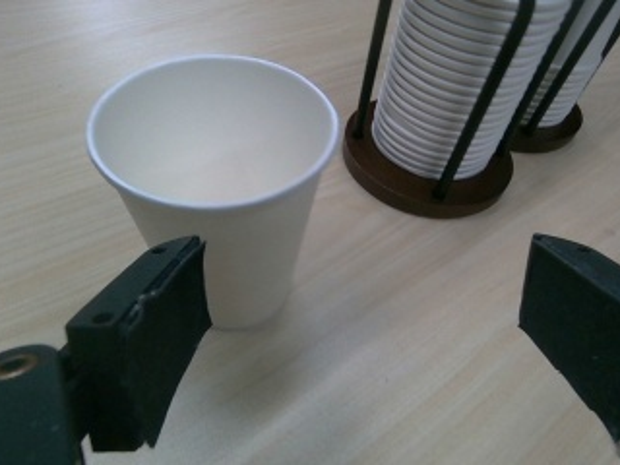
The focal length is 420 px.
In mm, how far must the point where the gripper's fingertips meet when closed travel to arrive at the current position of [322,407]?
83

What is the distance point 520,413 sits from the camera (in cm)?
17.2

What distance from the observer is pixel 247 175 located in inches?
6.66

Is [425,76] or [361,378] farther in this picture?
[425,76]

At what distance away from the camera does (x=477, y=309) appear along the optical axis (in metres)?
0.203

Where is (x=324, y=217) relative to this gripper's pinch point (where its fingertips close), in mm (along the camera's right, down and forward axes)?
(-5, -15, 118)

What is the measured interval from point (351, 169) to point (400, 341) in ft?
0.359

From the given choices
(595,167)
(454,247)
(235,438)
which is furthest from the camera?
(595,167)

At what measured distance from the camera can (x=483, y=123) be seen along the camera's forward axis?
0.212 m

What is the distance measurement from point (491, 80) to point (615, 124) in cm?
21.9

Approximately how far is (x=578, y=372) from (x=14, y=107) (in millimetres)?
317

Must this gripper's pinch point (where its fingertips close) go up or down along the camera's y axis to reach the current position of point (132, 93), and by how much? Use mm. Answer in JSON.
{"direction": "up", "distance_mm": 53}

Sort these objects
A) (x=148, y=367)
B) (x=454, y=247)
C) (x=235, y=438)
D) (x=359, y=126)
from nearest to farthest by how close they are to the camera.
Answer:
(x=148, y=367) → (x=235, y=438) → (x=454, y=247) → (x=359, y=126)

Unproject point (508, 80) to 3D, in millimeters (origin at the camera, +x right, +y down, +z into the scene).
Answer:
(94, -72, 195)

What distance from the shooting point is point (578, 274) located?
2.91 inches

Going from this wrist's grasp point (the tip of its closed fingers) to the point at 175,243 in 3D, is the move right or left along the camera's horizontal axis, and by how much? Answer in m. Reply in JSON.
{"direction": "left", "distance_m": 0.042}

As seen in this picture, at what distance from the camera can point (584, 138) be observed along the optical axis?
0.998 ft

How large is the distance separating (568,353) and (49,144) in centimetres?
27.2

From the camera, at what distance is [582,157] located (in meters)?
0.289

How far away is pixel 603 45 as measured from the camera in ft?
0.836

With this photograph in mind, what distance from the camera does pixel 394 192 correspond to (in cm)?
23.3

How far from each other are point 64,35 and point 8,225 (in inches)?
7.51

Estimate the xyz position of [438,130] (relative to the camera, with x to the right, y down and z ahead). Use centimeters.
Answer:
(6.7, -5.3, 21.7)

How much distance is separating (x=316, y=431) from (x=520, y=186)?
197 millimetres

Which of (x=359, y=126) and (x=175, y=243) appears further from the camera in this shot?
(x=359, y=126)

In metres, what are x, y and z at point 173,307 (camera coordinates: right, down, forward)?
(-0.025, 0.014, 0.079)

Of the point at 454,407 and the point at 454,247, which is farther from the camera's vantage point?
the point at 454,247
